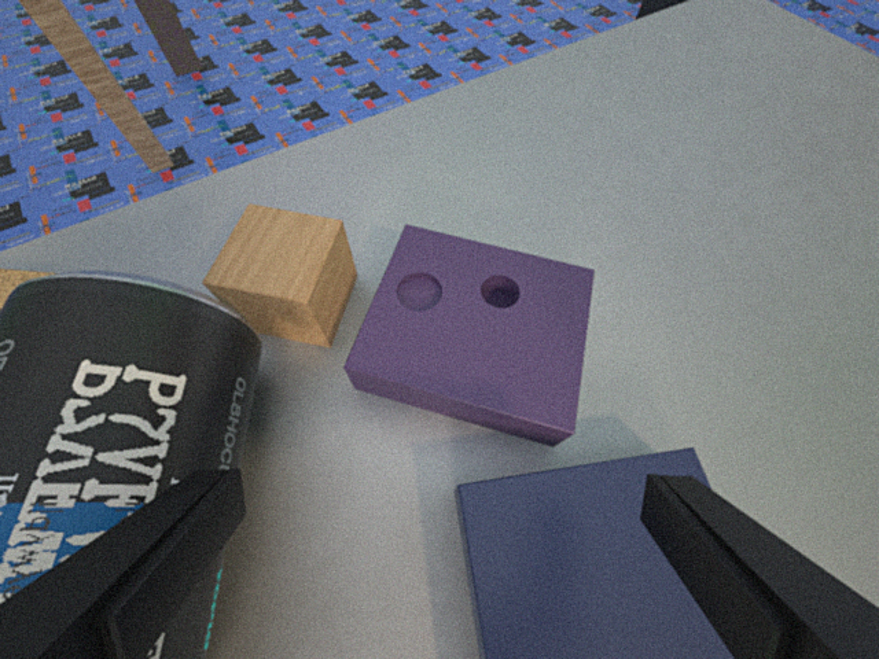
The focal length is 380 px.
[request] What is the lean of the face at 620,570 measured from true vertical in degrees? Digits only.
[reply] 90
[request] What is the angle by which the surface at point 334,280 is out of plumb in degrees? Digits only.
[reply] 0
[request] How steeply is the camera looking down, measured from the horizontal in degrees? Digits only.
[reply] 63
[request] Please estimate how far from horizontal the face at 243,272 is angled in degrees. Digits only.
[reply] 0
